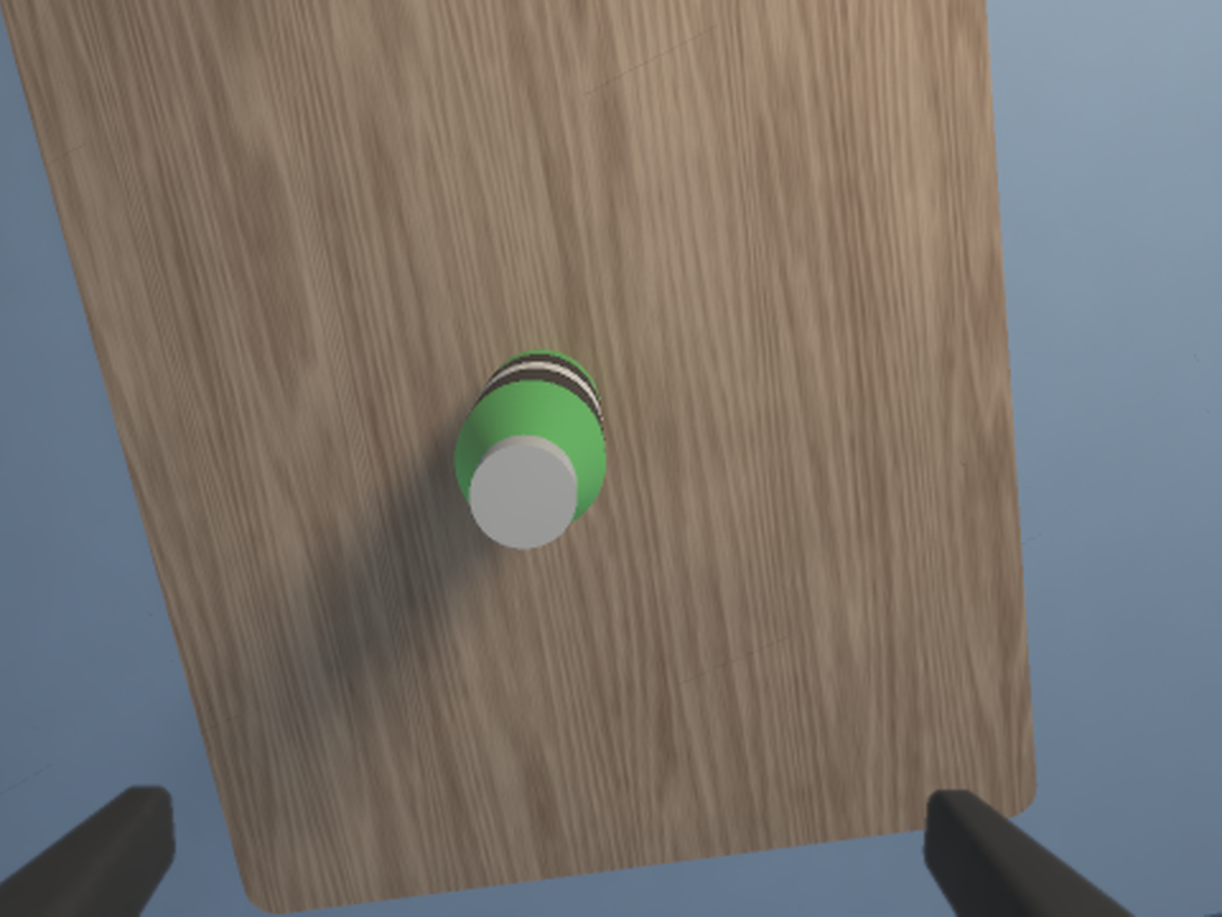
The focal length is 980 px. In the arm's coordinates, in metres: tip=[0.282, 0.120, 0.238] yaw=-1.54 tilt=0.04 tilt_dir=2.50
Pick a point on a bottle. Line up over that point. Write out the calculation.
Bottle: pixel (528, 462)
Where the gripper would land: (564, 500)
Gap right in the image ~ -0.010 m
Gap up in the image ~ 0.011 m
Image right, in the arm's axes = (cos(yaw), sin(yaw)) = (cos(-1.54), sin(-1.54)) = (0.031, -1.000)
Image up, in the arm's axes = (-sin(yaw), cos(yaw)) = (1.000, 0.031)
Move = gap right * image right + gap up * image up = -0.010 * (0.031, -1.000) + 0.011 * (1.000, 0.031) = (0.011, 0.010) m
New position = tip + move = (0.282, 0.120) + (0.011, 0.010) = (0.293, 0.130) m
Length of the move = sqrt(0.011**2 + 0.010**2) = 0.015 m
Already lined up (within 0.02 m)? 0.015 < 0.02, so yes
